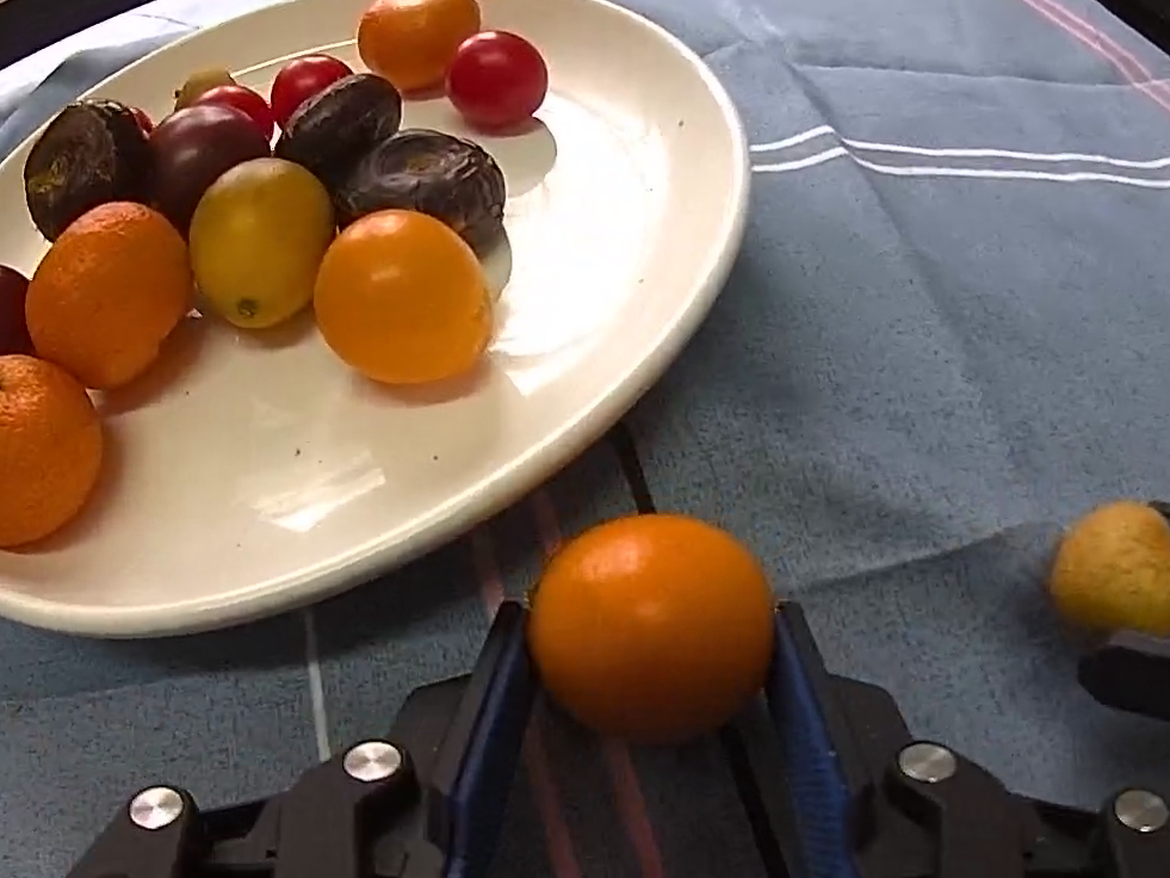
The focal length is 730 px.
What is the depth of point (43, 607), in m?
0.090
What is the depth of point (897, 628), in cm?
13.4
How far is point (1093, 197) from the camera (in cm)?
22.6
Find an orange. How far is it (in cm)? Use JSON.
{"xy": [650, 626], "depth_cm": 10.0}
